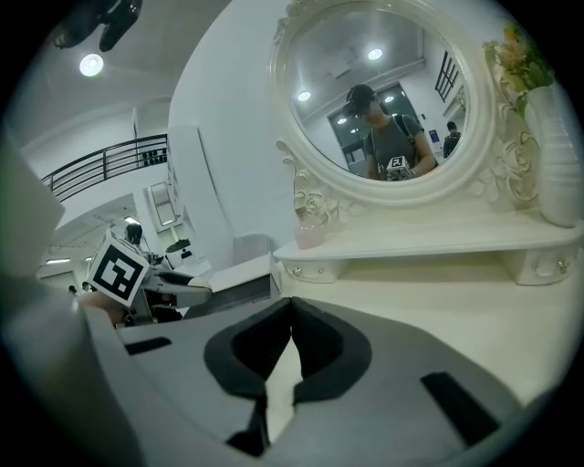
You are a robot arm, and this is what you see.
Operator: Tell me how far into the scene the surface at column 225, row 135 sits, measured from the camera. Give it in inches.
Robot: 25.5 in or so.
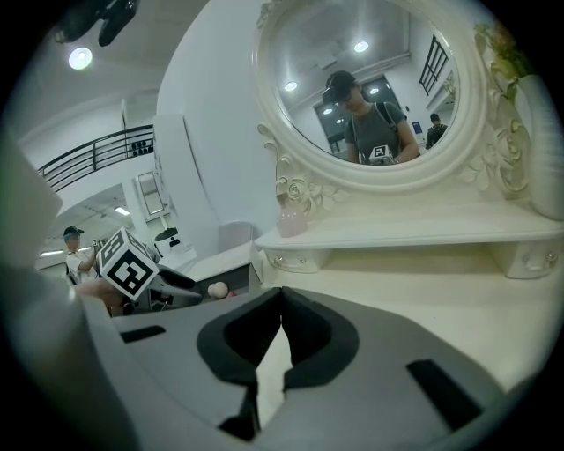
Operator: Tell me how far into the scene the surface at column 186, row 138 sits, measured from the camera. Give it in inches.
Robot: 31.8 in or so.
